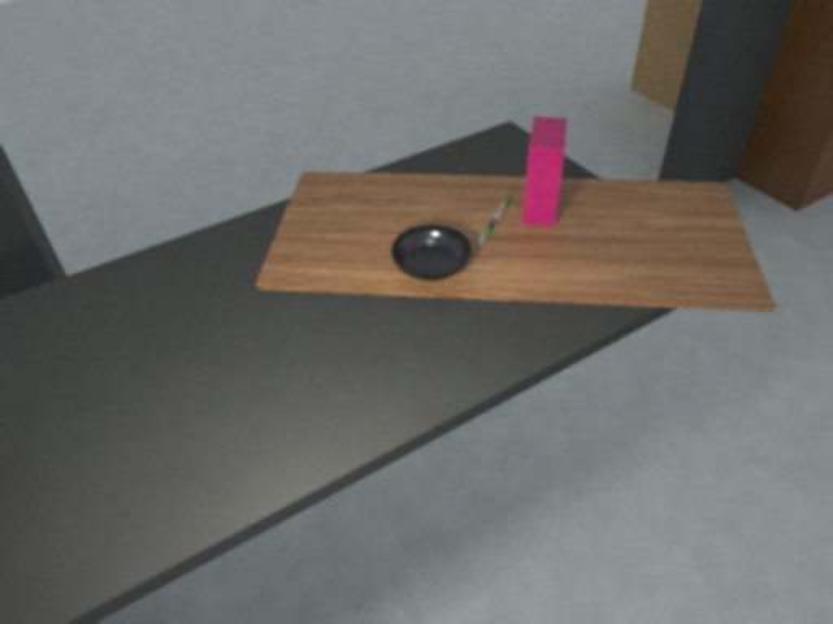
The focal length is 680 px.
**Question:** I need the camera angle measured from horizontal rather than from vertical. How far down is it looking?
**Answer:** roughly 43°

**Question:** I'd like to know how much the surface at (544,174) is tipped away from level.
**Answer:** roughly 90°

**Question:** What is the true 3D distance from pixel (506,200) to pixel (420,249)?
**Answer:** roughly 17.0 cm

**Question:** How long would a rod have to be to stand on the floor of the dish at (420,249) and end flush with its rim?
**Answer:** roughly 2.4 cm

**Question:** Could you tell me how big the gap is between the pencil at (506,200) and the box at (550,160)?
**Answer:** roughly 2.2 cm

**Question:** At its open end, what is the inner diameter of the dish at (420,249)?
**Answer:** roughly 10.8 cm

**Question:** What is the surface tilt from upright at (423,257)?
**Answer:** roughly 90°

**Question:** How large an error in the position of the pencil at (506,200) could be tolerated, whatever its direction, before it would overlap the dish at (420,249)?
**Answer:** roughly 2.6 cm

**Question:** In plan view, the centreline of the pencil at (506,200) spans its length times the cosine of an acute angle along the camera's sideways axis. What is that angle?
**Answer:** roughly 65°

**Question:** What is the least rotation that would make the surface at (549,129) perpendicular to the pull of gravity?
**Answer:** roughly 0°

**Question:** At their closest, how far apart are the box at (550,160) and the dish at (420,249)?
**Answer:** roughly 10.5 cm

